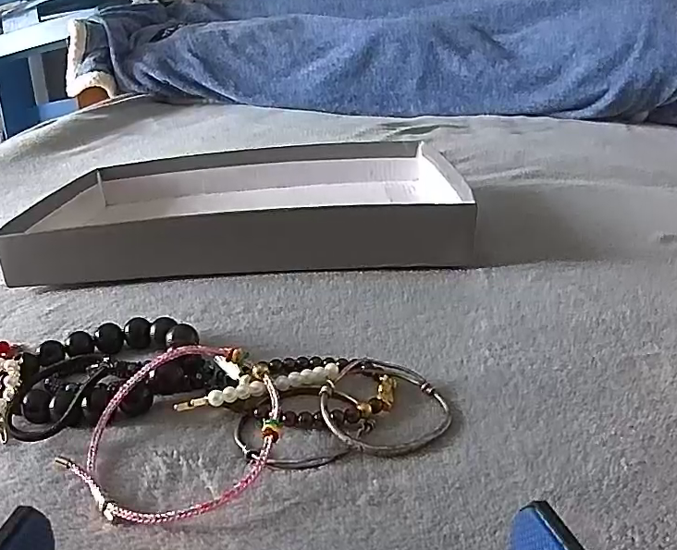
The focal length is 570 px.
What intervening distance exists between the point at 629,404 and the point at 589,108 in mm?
853

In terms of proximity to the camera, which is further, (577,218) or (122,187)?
(122,187)

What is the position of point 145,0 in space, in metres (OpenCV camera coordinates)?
(-0.499, -0.772, 1.373)

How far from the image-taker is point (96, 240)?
0.309 metres

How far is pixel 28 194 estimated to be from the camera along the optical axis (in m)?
0.576

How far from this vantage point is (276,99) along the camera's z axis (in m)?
1.065

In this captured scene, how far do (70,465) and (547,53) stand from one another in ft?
3.375

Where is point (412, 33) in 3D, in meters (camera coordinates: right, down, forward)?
(0.147, -0.459, 1.007)

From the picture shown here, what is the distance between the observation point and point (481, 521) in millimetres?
153

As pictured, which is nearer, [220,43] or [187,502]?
[187,502]

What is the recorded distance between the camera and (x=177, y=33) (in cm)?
112.5

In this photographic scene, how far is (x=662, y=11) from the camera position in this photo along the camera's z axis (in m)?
0.840

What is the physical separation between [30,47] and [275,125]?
1149 mm

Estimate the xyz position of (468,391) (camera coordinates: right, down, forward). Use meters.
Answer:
(0.051, 0.044, 0.215)

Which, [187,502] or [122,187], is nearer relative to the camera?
[187,502]

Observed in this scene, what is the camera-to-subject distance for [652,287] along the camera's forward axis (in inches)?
11.73

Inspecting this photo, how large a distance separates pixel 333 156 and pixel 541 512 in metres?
0.412

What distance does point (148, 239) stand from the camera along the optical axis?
31.1 cm

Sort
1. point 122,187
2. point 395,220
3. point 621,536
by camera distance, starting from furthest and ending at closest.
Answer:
point 122,187 > point 395,220 > point 621,536

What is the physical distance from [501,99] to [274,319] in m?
0.831

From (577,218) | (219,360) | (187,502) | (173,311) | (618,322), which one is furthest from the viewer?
(577,218)

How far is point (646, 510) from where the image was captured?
14.9cm

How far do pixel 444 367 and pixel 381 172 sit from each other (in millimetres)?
285
